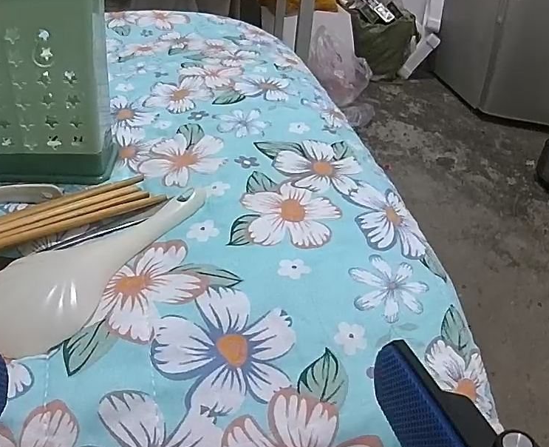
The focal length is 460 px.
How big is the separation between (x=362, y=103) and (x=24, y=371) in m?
1.625

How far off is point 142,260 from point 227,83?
264 millimetres

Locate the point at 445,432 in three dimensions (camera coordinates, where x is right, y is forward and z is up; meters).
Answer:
(0.036, 0.080, -0.041)

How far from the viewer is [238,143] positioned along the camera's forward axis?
1.236 feet

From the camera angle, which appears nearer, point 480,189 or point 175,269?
point 175,269

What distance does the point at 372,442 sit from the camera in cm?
18.9

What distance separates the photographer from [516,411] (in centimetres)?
79.6

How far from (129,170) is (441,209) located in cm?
114.5

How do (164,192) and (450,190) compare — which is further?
(450,190)

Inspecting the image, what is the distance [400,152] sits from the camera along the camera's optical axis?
152.4 cm

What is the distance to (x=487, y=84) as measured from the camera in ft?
5.952

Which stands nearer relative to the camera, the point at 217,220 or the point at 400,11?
the point at 217,220

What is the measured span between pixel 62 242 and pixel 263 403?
6.37 inches

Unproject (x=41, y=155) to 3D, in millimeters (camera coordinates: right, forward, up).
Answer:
(-173, 308, 52)

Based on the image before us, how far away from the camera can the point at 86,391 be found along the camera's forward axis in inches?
7.21

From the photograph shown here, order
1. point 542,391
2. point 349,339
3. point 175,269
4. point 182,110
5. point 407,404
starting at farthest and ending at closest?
point 542,391, point 182,110, point 175,269, point 349,339, point 407,404

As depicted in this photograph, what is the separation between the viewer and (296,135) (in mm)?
395

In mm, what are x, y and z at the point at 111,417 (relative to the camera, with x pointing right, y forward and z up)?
(-68, 176, -85)

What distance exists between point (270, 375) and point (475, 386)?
11.2 centimetres

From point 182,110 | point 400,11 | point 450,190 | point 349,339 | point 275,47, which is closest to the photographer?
point 349,339

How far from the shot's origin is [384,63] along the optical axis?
1.982 metres

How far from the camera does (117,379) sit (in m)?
0.192

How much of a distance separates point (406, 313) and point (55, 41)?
275 mm
